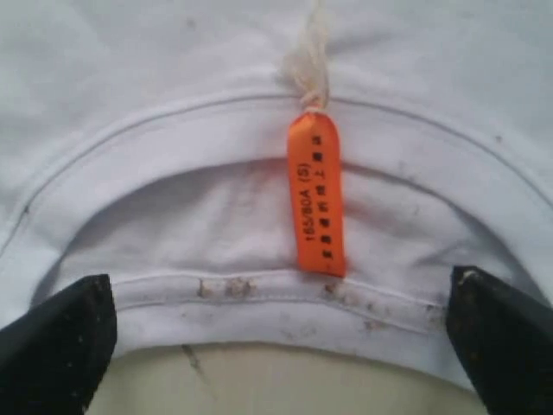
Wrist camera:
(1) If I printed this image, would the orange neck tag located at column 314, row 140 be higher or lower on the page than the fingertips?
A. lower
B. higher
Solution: B.
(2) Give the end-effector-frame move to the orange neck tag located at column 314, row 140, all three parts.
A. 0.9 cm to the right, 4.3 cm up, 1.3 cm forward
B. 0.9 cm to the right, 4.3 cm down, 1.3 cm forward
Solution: A.
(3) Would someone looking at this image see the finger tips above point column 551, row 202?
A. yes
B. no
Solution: B.
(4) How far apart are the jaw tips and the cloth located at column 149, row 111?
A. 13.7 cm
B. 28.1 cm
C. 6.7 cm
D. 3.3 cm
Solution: C.
